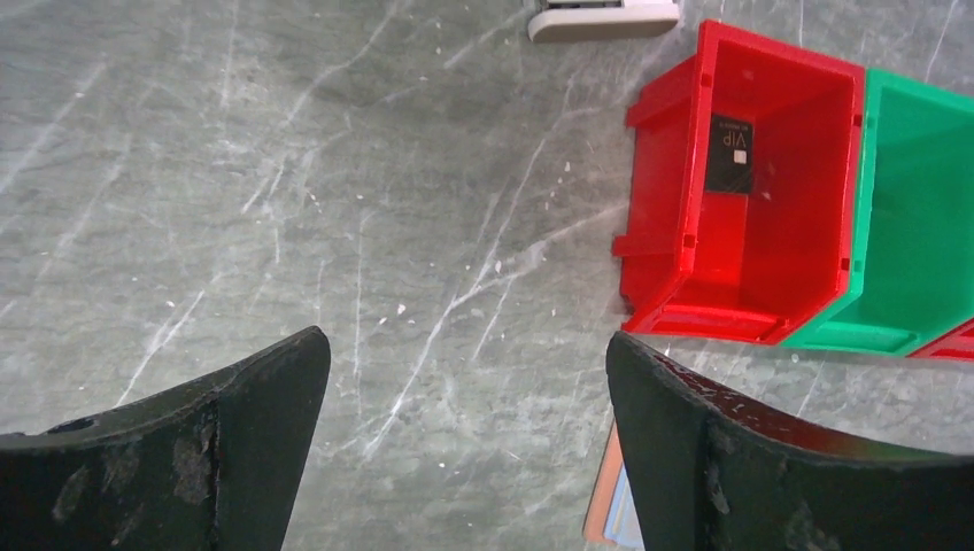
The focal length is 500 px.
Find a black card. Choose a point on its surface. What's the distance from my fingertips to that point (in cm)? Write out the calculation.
Where the fingertips would meet: pixel (465, 336), depth ≈ 14.9 cm
Black card: pixel (732, 132), depth ≈ 36.2 cm
Forward = object depth - fingertip depth = 36.2 - 14.9 = 21.3 cm
Right of the fingertips ≈ 18.7 cm
Down from the fingertips ≈ -12.5 cm
Total distance = √(forward² + right² + down²) = √(21.3² + 18.7² + (-12.5)²) = 31.0 cm
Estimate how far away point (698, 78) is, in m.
0.27
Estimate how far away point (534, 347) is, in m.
0.33
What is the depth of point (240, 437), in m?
0.10
